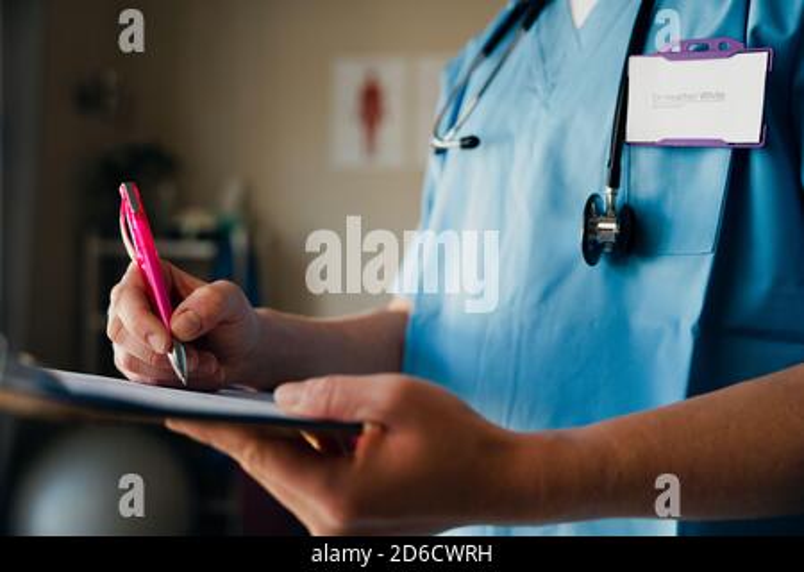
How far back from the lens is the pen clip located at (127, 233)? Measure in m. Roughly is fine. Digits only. 0.90
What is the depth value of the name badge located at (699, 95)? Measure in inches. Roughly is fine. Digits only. 35
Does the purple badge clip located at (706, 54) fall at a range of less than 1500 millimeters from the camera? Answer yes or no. Yes
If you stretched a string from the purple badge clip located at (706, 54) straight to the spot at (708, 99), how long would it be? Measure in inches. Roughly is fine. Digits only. 1
